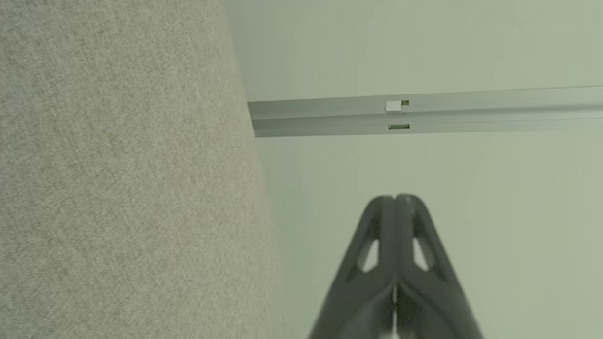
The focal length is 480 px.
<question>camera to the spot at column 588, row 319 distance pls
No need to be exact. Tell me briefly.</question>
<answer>Maybe 0.81 m.</answer>
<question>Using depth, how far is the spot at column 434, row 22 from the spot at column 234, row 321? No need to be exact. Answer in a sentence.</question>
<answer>That's roughly 0.46 m.</answer>
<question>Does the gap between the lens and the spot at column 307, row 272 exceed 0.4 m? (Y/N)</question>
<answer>Y.</answer>
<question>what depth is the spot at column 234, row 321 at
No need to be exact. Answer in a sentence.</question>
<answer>The camera is 0.34 m from the spot at column 234, row 321.</answer>
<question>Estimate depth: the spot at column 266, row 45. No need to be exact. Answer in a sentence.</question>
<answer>The camera is 0.67 m from the spot at column 266, row 45.</answer>
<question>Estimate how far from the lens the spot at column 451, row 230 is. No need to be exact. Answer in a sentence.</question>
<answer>The spot at column 451, row 230 sits about 0.78 m away.</answer>
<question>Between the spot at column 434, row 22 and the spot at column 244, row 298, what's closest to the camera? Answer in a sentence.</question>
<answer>The spot at column 244, row 298 is in front.</answer>
